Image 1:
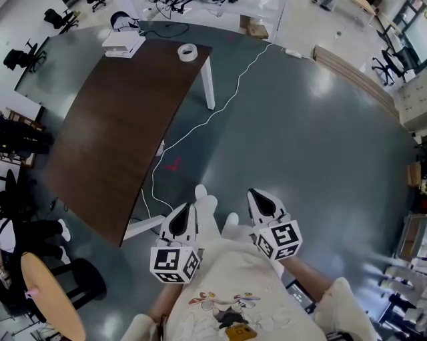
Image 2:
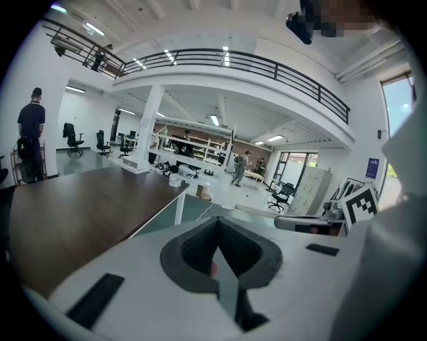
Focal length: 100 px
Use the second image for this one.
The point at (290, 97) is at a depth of 1.54 metres.
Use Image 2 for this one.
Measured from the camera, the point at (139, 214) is 0.41 metres away.
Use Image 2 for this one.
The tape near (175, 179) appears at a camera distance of 0.91 metres.
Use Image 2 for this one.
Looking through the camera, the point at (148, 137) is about 2.24 metres away.
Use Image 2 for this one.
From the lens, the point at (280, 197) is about 3.22 metres away.
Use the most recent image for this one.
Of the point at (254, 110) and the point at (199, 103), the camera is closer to the point at (254, 110).
